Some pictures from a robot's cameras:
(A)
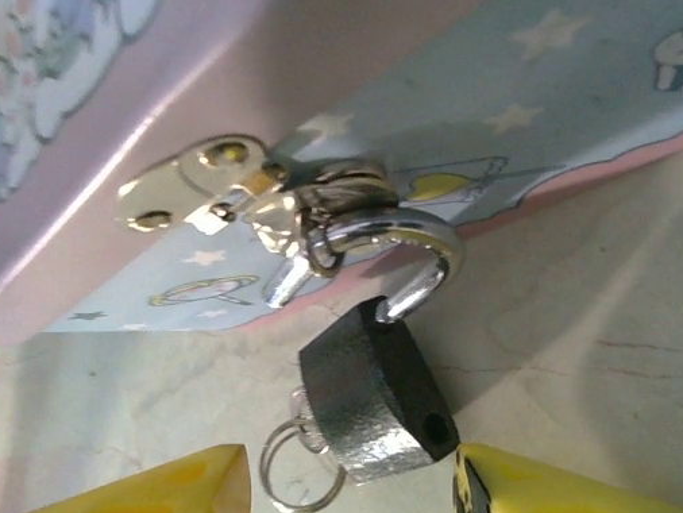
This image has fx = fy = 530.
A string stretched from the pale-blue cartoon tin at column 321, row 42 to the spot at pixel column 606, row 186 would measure 65 mm.
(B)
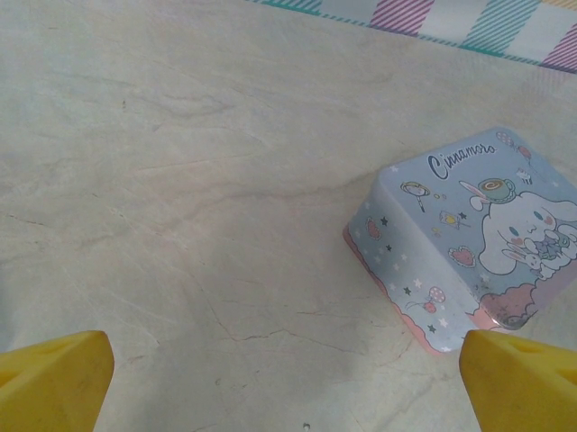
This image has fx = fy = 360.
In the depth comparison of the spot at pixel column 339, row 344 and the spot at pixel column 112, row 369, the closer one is the spot at pixel column 112, row 369.
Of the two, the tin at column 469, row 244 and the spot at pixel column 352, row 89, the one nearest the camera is the tin at column 469, row 244.
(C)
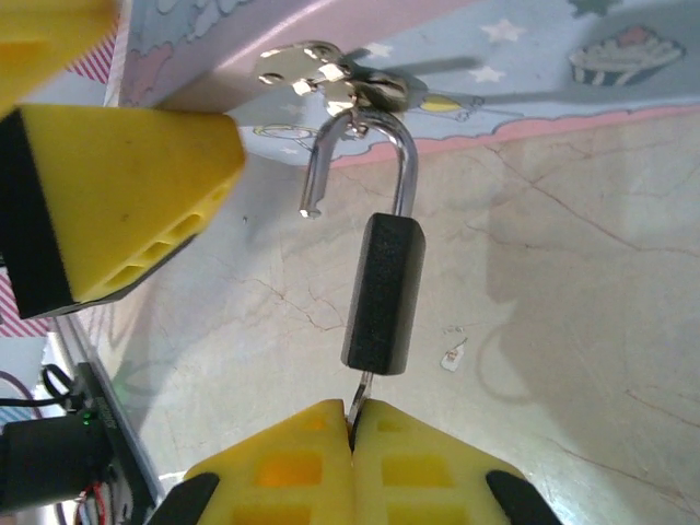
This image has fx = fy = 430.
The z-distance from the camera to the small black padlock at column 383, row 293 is 79 mm.
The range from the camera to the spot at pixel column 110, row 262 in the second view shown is 244 mm.
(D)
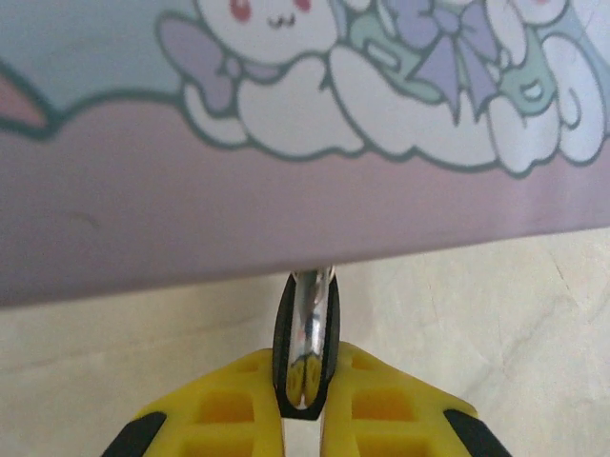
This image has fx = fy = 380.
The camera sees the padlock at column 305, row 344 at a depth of 72 mm.
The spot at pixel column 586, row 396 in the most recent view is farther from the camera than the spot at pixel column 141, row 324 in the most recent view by 116 mm.
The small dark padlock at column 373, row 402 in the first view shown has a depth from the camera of 97 mm.
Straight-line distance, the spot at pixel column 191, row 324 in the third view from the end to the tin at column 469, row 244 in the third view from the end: 190 mm.
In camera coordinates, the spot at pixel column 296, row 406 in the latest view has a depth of 67 mm.
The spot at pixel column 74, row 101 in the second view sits 320 mm from the camera.
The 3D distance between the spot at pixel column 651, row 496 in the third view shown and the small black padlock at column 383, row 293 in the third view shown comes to 71 mm.
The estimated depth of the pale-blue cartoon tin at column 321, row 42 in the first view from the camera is 44 mm.
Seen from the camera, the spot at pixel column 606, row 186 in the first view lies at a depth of 89 mm.
